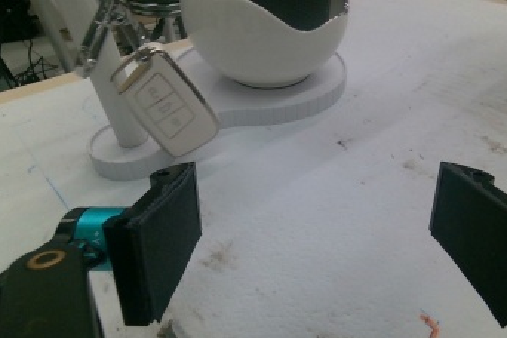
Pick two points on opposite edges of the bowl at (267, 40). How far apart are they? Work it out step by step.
Actual span ≈ 11.3 cm
Edges: (193, 44), (338, 44)
Apparent span = 338 - 193 = 145 px
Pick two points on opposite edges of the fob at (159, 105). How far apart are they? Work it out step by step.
Actual span ≈ 3.9 cm
Edges: (139, 122), (190, 81)
Apparent span = √((190 - 139)² + (122 - 81)²) = 65 px
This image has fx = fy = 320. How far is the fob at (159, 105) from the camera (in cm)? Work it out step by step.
Depth = focal length · actual span / apparent span = 320 · 3.9 / 65 = 19.2 cm
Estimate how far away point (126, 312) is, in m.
0.072
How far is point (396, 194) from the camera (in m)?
0.206
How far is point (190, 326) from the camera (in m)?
0.144
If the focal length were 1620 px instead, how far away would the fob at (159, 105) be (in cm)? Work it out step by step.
Depth = focal length · actual span / apparent span = 1620 · 3.9 / 65 = 97.2 cm
